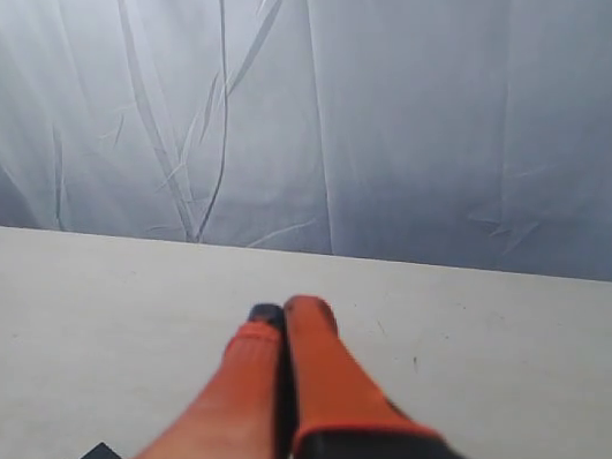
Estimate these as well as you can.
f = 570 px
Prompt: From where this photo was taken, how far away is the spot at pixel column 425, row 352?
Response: 60.9 centimeters

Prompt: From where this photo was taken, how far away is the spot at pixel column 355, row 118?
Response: 80.2 centimeters

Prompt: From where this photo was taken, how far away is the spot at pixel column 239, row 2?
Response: 75.9 centimeters

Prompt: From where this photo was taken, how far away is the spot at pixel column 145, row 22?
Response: 81.6 centimeters

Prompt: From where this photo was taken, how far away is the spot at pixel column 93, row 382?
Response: 59.8 centimeters

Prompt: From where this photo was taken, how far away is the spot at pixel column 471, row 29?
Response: 69.8 centimeters

